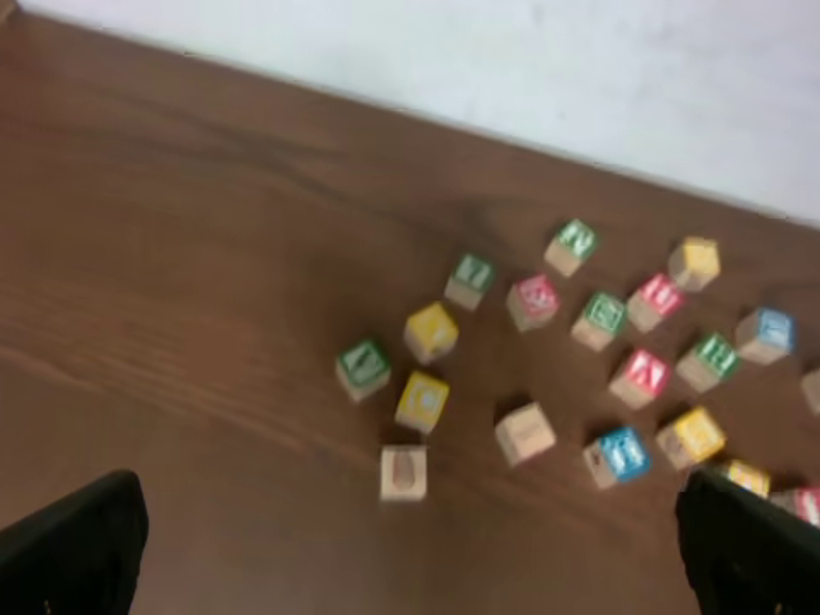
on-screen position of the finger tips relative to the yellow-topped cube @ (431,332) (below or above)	below
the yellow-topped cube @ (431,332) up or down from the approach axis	down
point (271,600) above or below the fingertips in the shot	below
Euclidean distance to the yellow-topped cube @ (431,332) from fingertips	333 mm
